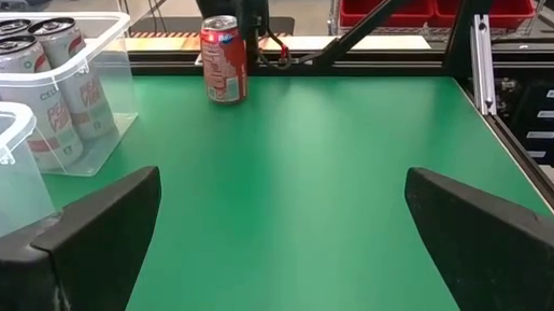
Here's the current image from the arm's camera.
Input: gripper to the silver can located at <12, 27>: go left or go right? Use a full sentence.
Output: The lateral correction needed for the silver can located at <12, 27> is to the left.
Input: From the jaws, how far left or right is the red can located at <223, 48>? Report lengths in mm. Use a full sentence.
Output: Taken left-right from the claw, the red can located at <223, 48> is located 54 mm to the left.
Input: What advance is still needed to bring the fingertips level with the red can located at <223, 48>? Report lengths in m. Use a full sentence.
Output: Looking down the gripper's axis, the fingertips are behind the red can located at <223, 48> by 0.393 m.
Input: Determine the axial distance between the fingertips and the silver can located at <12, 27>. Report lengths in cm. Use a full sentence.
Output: The axial distance from the jaws to the silver can located at <12, 27> is 33.1 cm.
